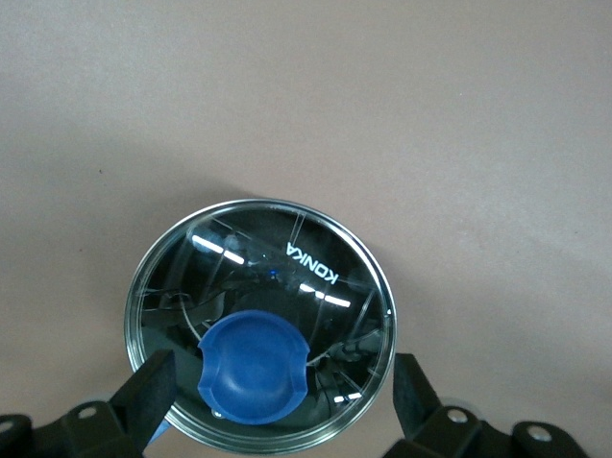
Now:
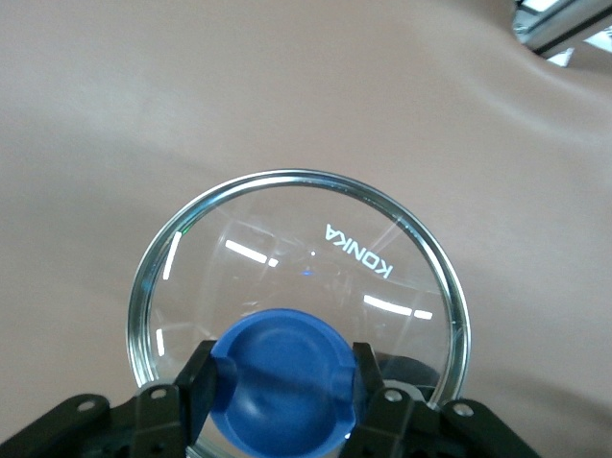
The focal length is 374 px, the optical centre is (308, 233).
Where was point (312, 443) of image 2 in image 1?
moved
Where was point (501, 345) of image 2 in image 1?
[439, 193]
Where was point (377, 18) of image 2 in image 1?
out of view
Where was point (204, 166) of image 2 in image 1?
out of view
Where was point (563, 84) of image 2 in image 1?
out of view
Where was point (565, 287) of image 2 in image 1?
[545, 106]
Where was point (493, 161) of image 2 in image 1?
out of view
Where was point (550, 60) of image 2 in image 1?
out of view
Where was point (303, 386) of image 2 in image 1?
moved
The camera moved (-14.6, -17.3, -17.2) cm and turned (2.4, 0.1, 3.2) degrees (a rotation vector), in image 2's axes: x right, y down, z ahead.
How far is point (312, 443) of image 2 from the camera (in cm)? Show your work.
In image 1: it moved, so can't triangulate
Depth ≈ 13.7 cm
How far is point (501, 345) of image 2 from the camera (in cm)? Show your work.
In image 1: (439, 193)
Lens distortion: small
Corrected for the turn = (439, 193) rotated by (-2.4, -0.1, -3.2) degrees = (436, 202)
Parallax in y = 202 - 345 = -143 px
Pixels from centre = 202 - 233 = -31 px
Depth = (focal length * move down - pixels from centre * move ahead) / parallax = (374 * (-17.3) - (-31) * (-17.2)) / (-143) = (-6470.2 - 533.2) / (-143) = -7003.4 / (-143) = 49.0 cm
